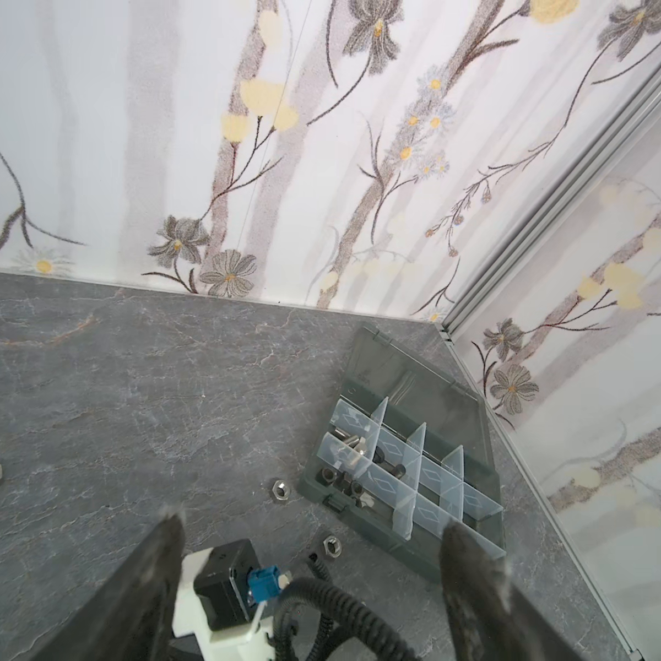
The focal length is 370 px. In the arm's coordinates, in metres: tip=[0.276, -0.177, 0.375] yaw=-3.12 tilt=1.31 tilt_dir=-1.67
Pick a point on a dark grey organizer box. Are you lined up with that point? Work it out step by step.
Dark grey organizer box: at (375, 529)
Spot straight below the gripper: below the picture
Error right in the picture ≈ 0.239 m
Error up in the picture ≈ 0.142 m
Picture right, in the arm's axes = (cos(yaw), sin(yaw)) = (cos(-3.12), sin(-3.12)) = (-1.000, -0.022)
Picture up, in the arm's axes = (-sin(yaw), cos(yaw)) = (0.022, -1.000)
Move = error right × picture right + error up × picture up = 0.239 × (-1.000, -0.022) + 0.142 × (0.022, -1.000) = (-0.236, -0.147) m
Goal = tip + move = (0.276, -0.177) + (-0.236, -0.147) = (0.040, -0.324) m
Length of the move = √((-0.236)² + (-0.147)²) = 0.278 m
Lined up (within 0.02 m)? 0.278 ≥ 0.02, so no
